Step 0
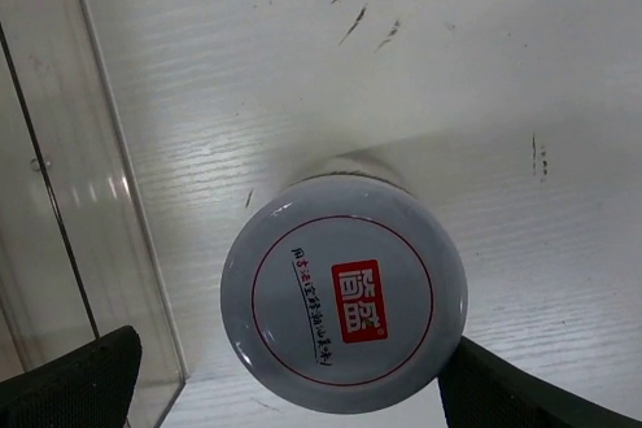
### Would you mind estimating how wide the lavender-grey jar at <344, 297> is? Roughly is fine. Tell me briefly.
Maybe 6 centimeters.

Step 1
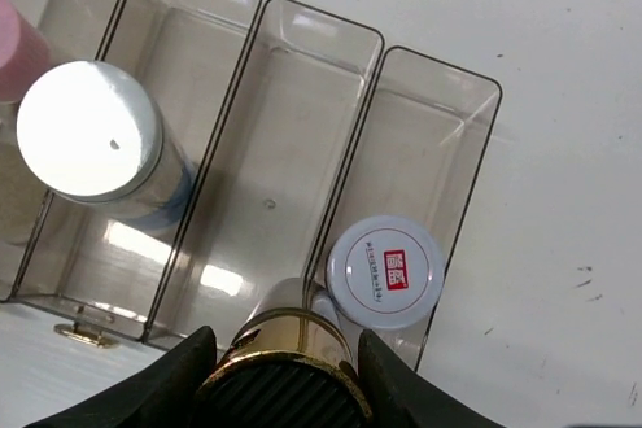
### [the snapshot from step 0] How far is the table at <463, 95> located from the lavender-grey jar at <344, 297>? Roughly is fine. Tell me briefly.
Roughly 12 centimeters in a straight line.

